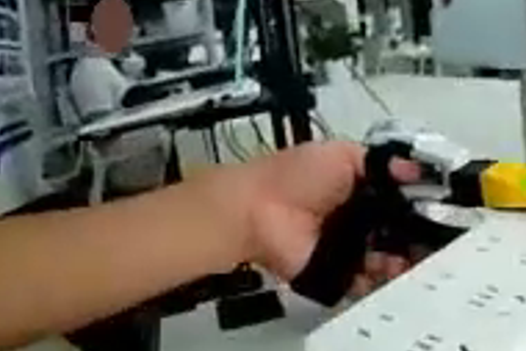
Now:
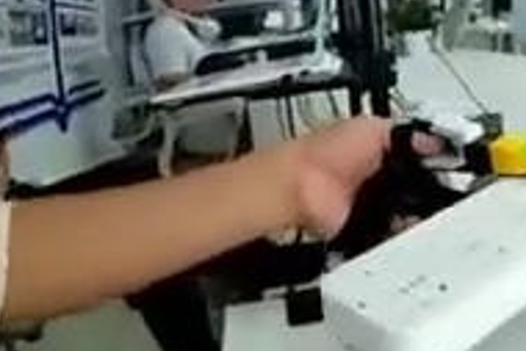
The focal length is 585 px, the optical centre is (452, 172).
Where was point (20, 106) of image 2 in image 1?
out of view
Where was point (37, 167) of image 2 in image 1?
out of view
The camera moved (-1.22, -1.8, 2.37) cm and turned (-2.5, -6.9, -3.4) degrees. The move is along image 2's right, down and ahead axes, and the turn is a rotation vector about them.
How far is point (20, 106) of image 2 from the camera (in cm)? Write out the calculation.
In image 1: out of view, so can't triangulate
Depth ≈ 217.8 cm
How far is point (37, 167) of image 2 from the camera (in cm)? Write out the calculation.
In image 1: out of view, so can't triangulate
Depth ≈ 232.4 cm
